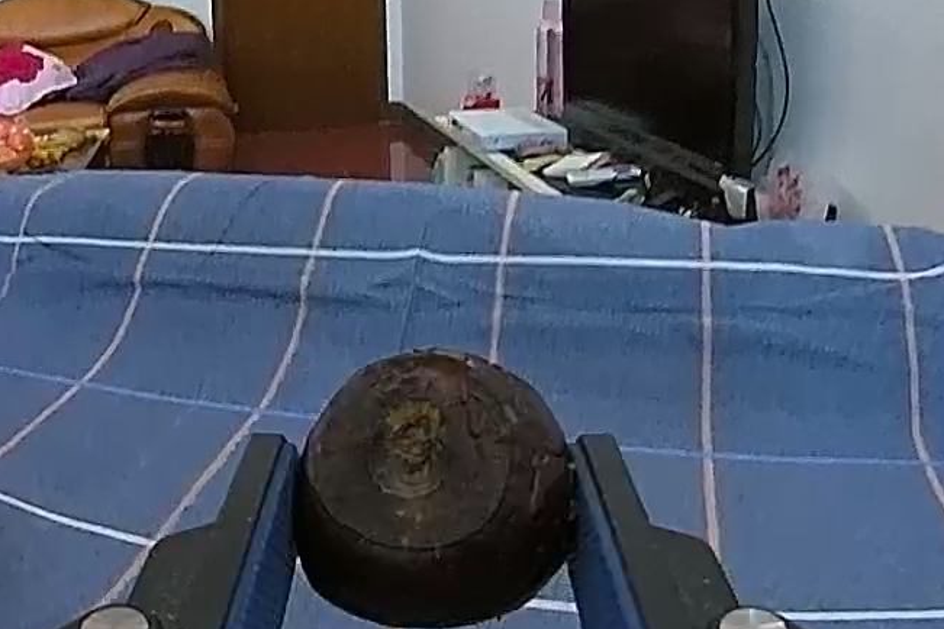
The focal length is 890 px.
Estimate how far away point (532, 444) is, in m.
0.109
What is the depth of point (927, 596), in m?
0.224
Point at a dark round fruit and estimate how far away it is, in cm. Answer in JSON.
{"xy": [437, 486], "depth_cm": 10.7}
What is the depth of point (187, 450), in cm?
32.4
